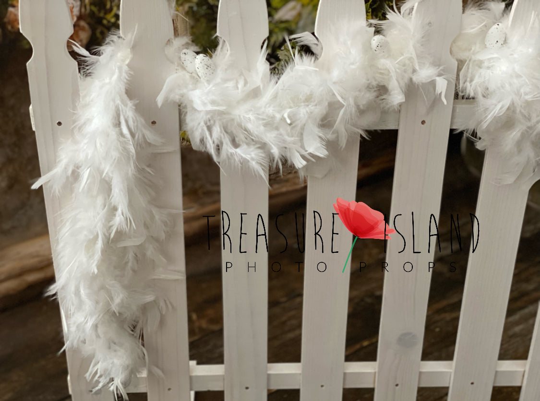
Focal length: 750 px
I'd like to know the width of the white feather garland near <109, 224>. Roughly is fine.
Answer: approx. 12 centimeters
